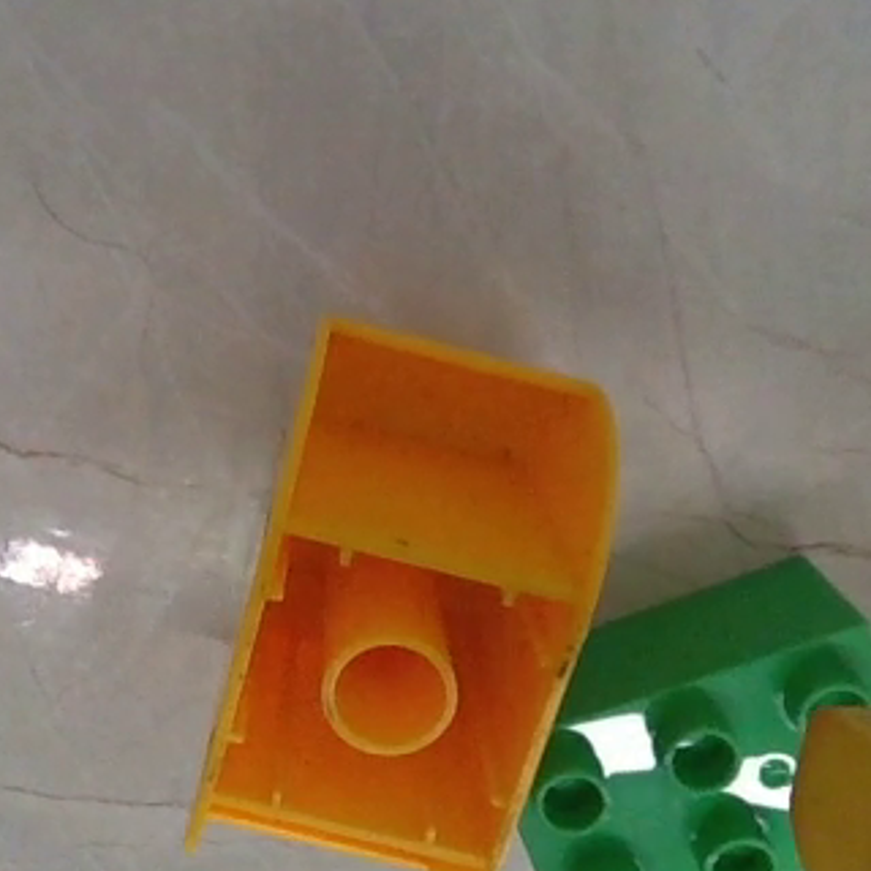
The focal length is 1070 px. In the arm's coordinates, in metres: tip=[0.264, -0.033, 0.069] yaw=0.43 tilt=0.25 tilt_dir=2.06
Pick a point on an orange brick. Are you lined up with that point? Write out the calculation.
Orange brick: pixel (412, 611)
Where the gripper would land: (310, 647)
Offset right in the image ≈ 0.011 m
Offset up in the image ≈ 0.003 m
Image right, in the arm's axes = (cos(yaw), sin(yaw)) = (cos(0.43), sin(0.43)) = (0.909, 0.417)
Image up, in the arm's axes = (-sin(yaw), cos(yaw)) = (-0.417, 0.909)
Move = offset right * image right + offset up * image up = 0.011 * (0.909, 0.417) + 0.003 * (-0.417, 0.909) = (0.009, 0.007) m
Goal = tip + move = (0.264, -0.033) + (0.009, 0.007) = (0.273, -0.026) m
Distance to move = sqrt(0.009^2 + 0.007^2) = 0.011 m
Lined up (within 0.02 m)? 0.011 < 0.02, so yes
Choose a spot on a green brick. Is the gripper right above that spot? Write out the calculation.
Green brick: pixel (698, 785)
Where the gripper would land: (310, 647)
Offset right in the image ≈ 0.046 m
Offset up in the image ≈ -0.022 m
Image right, in the arm's axes = (cos(yaw), sin(yaw)) = (cos(0.43), sin(0.43)) = (0.909, 0.417)
Image up, in the arm's axes = (-sin(yaw), cos(yaw)) = (-0.417, 0.909)
Move = offset right * image right + offset up * image up = 0.046 * (0.909, 0.417) + (-0.022) * (-0.417, 0.909) = (0.051, -0.001) m
Goal = tip + move = (0.264, -0.033) + (0.051, -0.001) = (0.315, -0.034) m
Distance to move = sqrt(0.051^2 + (-0.001)^2) = 0.051 m
Lined up (within 0.02 m)? 0.051 >= 0.02, so no
